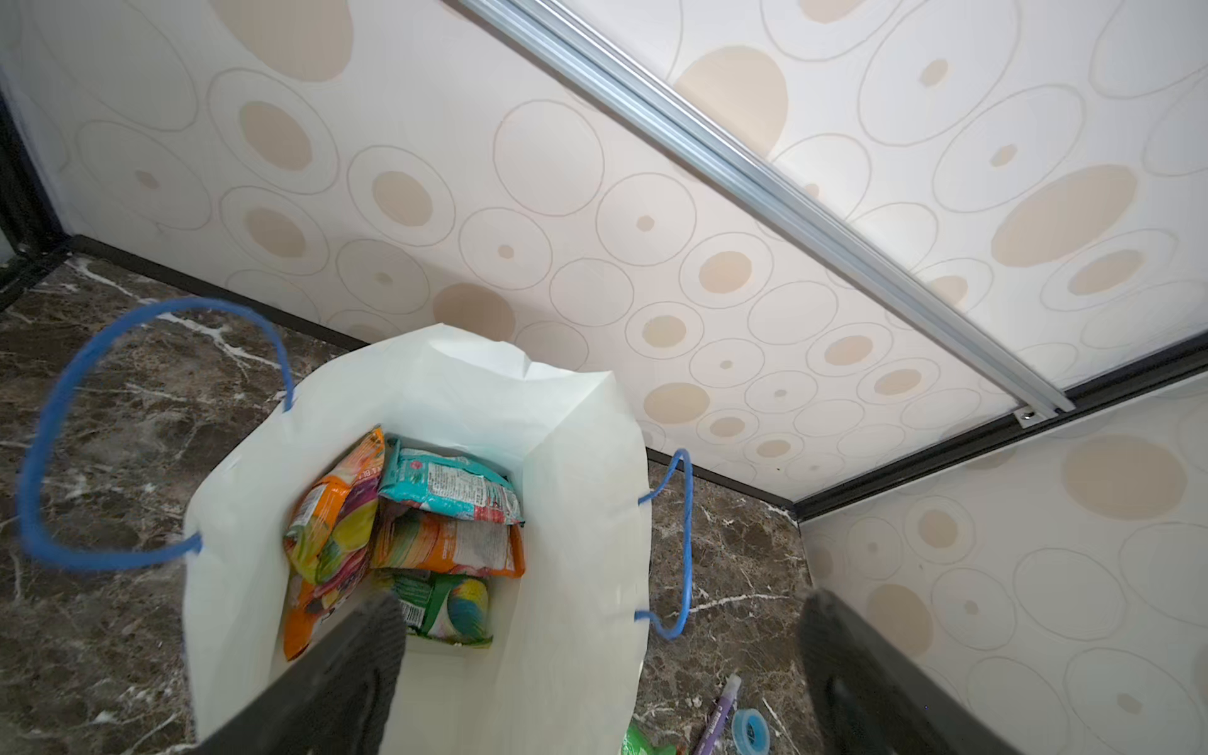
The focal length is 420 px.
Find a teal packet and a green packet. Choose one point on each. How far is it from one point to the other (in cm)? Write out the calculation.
Teal packet: at (450, 486), depth ≈ 41.0 cm
Green packet: at (447, 601), depth ≈ 41.6 cm
Offset across the image ≈ 10.8 cm
Depth offset = 41.6 - 41.0 = 0.6 cm
Straight-line distance = √(offset across the image² + depth offset²) = √(10.8² + 0.6²) = 10.8 cm
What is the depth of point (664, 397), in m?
0.67
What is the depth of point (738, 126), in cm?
36.4
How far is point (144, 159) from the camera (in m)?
0.40
